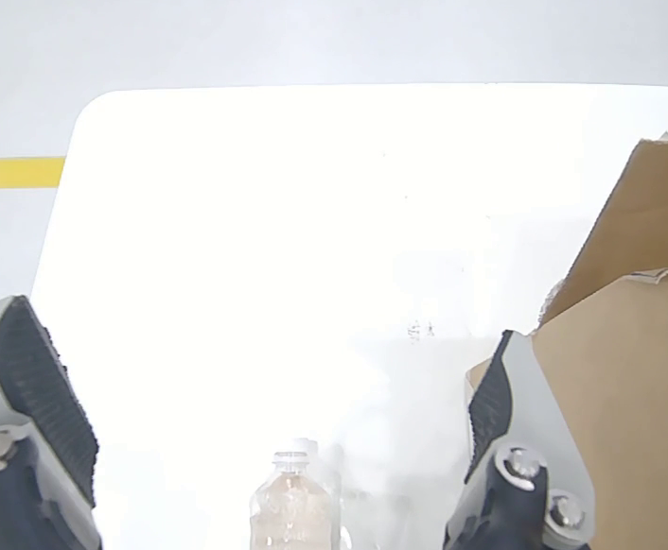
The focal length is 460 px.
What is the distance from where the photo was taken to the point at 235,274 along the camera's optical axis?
45.3 cm

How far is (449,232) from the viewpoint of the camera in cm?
46.7

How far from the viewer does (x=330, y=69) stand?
129.6 centimetres

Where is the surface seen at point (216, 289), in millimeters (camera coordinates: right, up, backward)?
(-118, -14, -448)

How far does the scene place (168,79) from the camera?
1.30 m

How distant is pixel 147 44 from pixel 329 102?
1117mm

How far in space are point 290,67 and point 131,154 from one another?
91.7 cm

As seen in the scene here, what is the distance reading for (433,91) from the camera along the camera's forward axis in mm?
524

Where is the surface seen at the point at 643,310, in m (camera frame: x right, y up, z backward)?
(0.106, -0.012, -0.166)

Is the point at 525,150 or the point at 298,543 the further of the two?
the point at 525,150

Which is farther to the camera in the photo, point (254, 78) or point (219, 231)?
point (254, 78)

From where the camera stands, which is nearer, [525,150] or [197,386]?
[197,386]

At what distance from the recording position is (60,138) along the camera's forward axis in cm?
124.2

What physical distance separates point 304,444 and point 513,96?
1.383 ft

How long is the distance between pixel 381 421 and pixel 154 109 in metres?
0.43

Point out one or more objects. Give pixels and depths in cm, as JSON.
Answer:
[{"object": "bottle", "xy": [293, 530], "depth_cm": 34.3}, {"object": "table", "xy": [249, 206], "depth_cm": 48.0}]

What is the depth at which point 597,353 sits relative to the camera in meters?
0.19

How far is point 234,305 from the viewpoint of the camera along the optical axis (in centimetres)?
44.2
